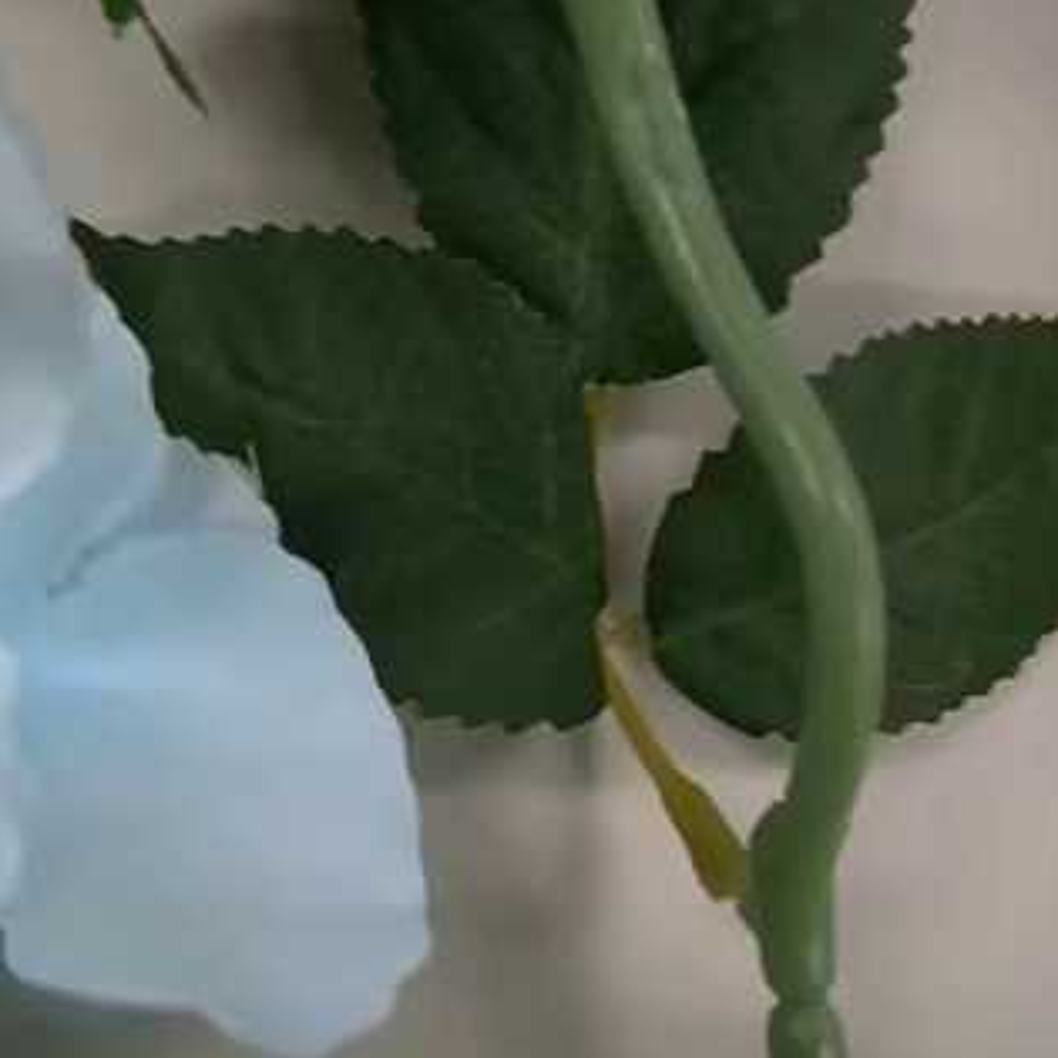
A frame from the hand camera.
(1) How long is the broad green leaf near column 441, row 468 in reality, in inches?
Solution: 1.7
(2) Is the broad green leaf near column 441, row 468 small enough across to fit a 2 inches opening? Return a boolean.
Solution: true
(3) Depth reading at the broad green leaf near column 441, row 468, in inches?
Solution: 4.0
